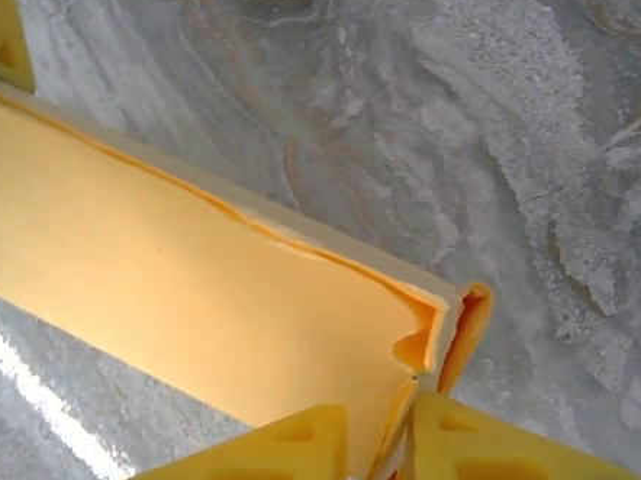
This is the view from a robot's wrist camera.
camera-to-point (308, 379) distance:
10 cm.
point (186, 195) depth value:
11 cm.
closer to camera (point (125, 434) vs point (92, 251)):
Point (92, 251).
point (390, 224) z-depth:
21 cm.
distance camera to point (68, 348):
22 cm.
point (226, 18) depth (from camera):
23 cm.
